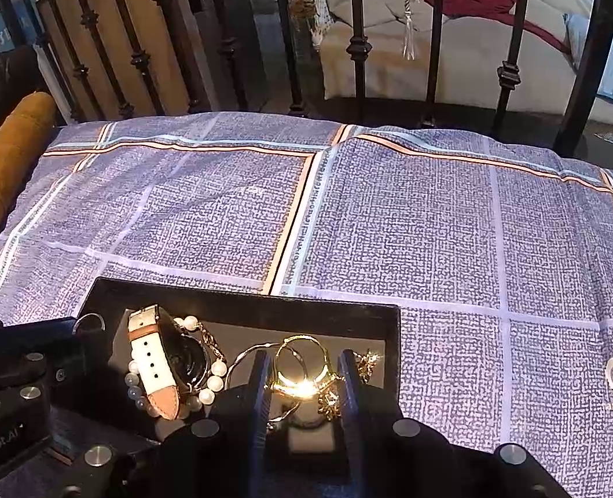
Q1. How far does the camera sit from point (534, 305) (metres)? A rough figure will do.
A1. 0.21

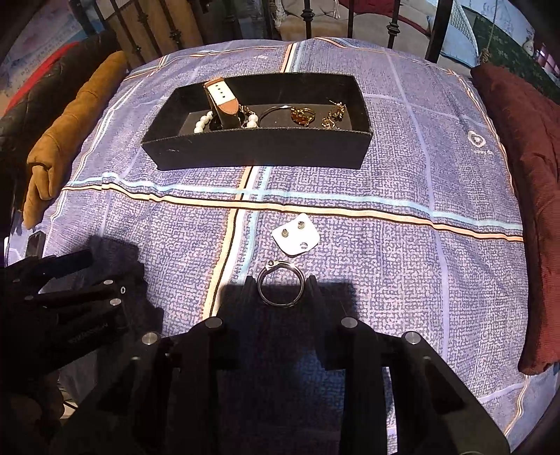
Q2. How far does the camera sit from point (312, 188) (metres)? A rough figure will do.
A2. 0.17

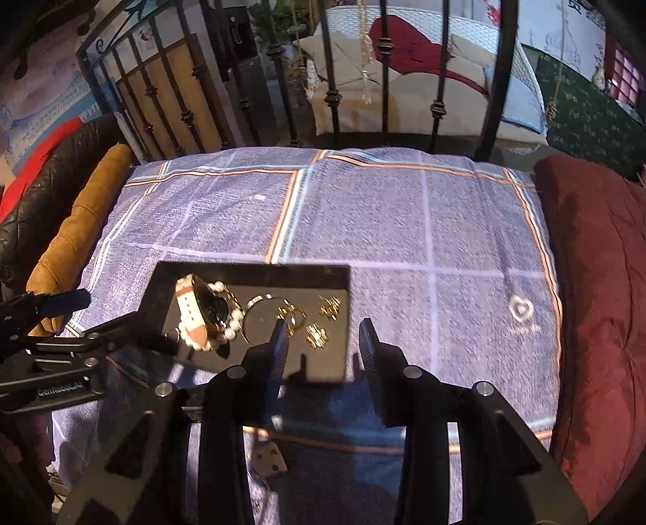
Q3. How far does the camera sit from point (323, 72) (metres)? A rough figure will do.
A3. 0.90

